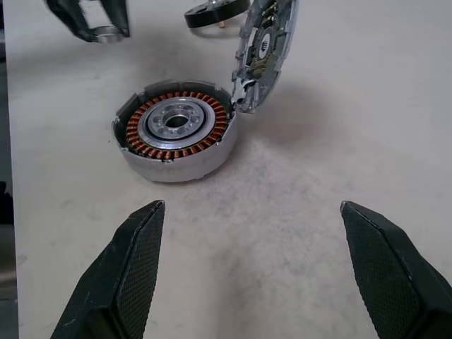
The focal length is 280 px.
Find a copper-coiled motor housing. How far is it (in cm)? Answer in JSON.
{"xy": [174, 130], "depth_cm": 20.0}
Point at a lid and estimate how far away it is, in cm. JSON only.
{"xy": [267, 31], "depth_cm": 17.8}
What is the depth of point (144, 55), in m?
0.320
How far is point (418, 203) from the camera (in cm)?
17.5
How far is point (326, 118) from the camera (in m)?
0.231
